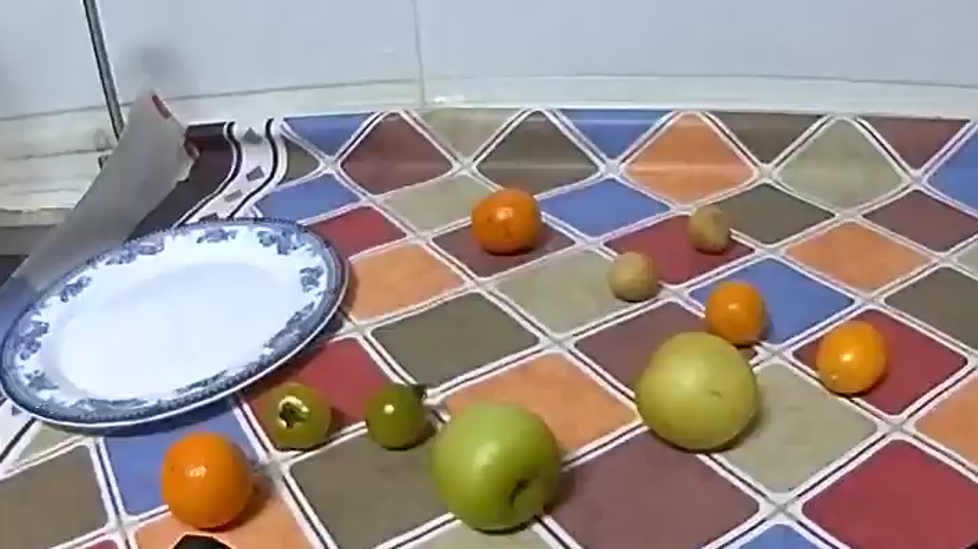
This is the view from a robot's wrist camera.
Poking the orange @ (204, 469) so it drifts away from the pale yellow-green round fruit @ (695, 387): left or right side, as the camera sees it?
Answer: right
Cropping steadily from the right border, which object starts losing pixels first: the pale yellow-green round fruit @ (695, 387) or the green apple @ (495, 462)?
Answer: the pale yellow-green round fruit
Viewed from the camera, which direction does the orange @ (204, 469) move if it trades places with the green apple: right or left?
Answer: right
